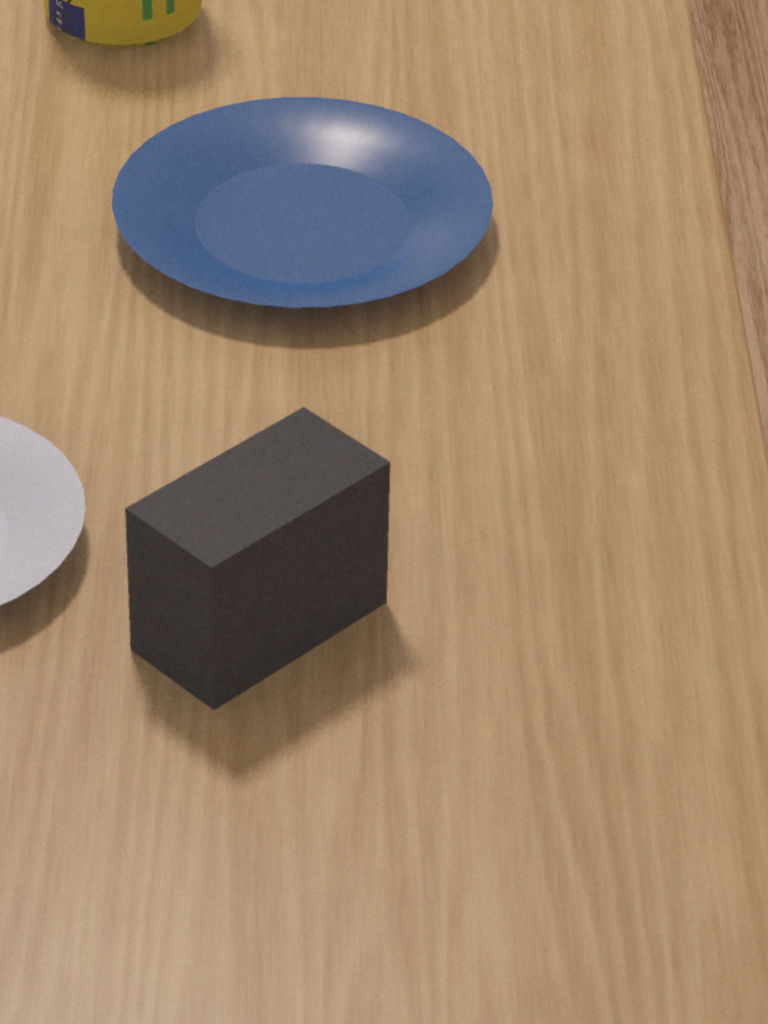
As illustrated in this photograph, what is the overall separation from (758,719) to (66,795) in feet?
0.931

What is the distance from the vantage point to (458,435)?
1.506 metres

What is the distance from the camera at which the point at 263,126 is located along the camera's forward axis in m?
1.683

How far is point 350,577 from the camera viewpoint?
138.5 cm

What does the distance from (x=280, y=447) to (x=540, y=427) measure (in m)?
0.180

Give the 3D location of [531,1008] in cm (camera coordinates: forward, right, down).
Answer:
(123.4, 5.5, 18.4)

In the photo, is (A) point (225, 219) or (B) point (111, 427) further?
(A) point (225, 219)

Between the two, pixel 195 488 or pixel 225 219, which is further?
pixel 225 219

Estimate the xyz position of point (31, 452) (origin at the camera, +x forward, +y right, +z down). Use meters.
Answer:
(1.466, -0.155, -0.026)

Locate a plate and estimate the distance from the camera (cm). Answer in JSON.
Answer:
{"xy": [302, 202], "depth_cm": 164.5}

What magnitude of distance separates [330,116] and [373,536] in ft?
1.217

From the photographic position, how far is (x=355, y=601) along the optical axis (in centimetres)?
139.6

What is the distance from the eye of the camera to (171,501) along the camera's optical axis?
1.343m

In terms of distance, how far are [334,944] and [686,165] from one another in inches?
22.55

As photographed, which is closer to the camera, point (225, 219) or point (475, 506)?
point (475, 506)

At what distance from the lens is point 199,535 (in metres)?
1.327

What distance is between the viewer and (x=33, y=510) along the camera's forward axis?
4.732 ft

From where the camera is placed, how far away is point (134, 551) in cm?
134.9
